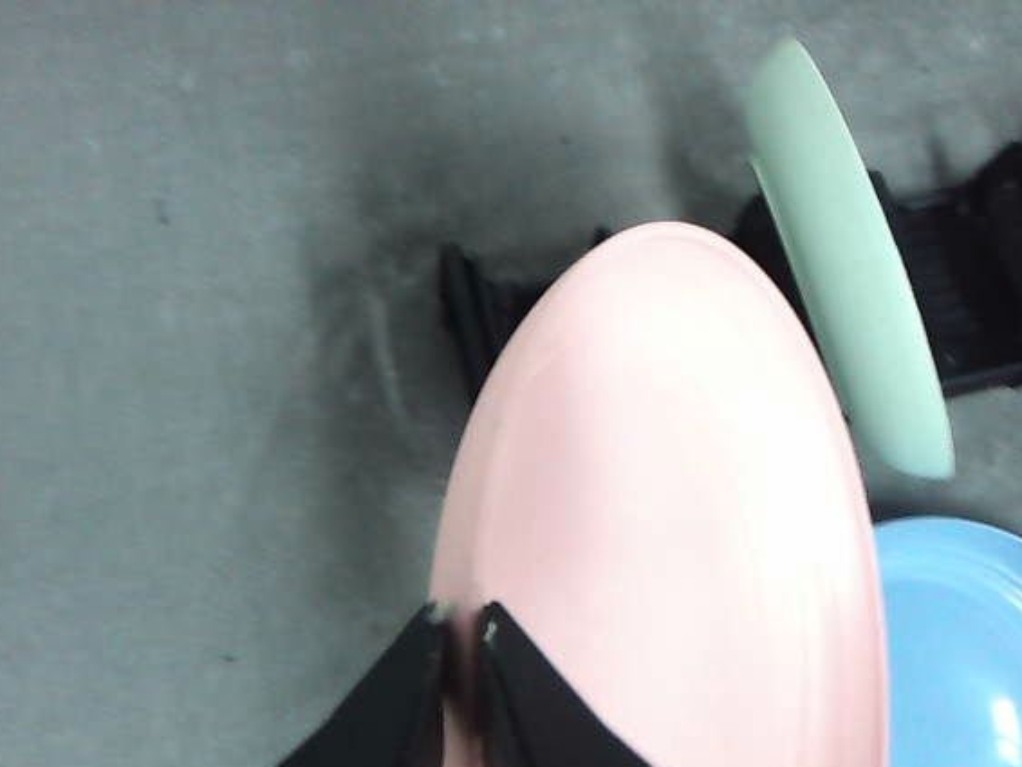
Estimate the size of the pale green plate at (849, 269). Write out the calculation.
Physical span ≈ 17.6 cm
Edge pixels: (769, 53), (923, 475)
Span in pixels = √((923 − 769)² + (475 − 53)²) = 449 px
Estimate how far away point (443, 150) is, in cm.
47.7
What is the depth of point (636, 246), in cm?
20.2
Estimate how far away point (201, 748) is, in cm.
39.7
